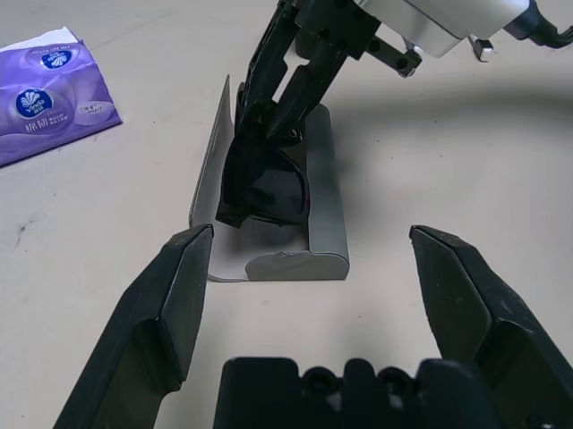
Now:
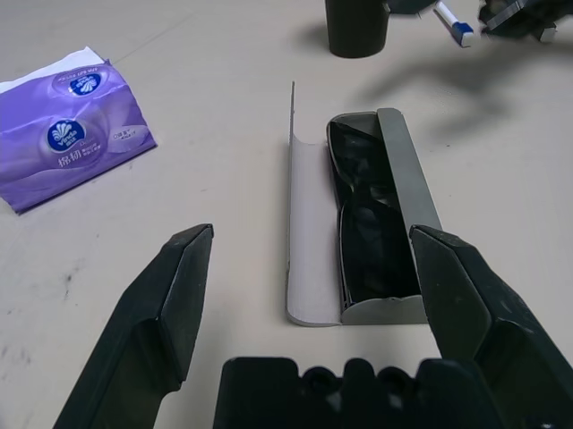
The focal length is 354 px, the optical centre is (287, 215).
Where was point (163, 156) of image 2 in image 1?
[127, 133]
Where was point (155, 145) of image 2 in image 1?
[120, 122]
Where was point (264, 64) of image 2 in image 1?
[234, 59]
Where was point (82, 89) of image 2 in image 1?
[53, 63]
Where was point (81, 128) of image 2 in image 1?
[48, 98]
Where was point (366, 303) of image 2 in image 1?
[263, 257]
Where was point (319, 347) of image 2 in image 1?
[227, 294]
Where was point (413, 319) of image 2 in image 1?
[311, 275]
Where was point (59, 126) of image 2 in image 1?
[28, 94]
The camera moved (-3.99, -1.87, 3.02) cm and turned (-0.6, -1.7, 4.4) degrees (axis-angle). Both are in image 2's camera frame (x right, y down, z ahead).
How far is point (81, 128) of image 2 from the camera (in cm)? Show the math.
Same point in image 1: (48, 98)
Lens distortion: small
Without the rotation = (48, 98) rotated by (0.6, 1.7, -4.4) degrees = (54, 114)
Parallax in x = 54 - 81 = -27 px
Pixels from centre = 54 - 287 = -233 px
Depth = (focal length · move right - pixels from centre · move ahead) / parallax = (354 · (-3.99) - (-233) · 3.02) / (-27) = (-1412.46 - (-703.66)) / (-27) = -708.8 / (-27) = 26.3 cm
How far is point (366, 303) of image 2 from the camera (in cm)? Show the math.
Same point in image 1: (263, 257)
Lens distortion: small
Without the rotation = (263, 257) rotated by (0.6, 1.7, -4.4) degrees = (277, 255)
Parallax in x = 277 - 366 = -89 px
Pixels from centre = 277 - 287 = -10 px
Depth = (focal length · move right - pixels from centre · move ahead) / parallax = (354 · (-3.99) - (-10) · 3.02) / (-89) = (-1412.46 - (-30.2)) / (-89) = -1382.26 / (-89) = 15.5 cm
